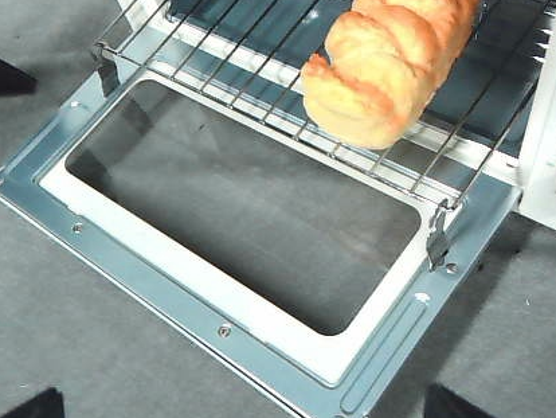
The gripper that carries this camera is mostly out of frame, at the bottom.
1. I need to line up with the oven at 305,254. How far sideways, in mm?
39 mm right
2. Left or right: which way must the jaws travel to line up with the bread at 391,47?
Right
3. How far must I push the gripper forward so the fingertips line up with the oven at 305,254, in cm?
25.6 cm
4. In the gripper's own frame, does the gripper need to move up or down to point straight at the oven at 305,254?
Down
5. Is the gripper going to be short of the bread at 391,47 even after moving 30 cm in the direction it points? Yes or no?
No
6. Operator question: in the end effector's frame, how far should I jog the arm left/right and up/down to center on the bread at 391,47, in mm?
68 mm right, 62 mm up
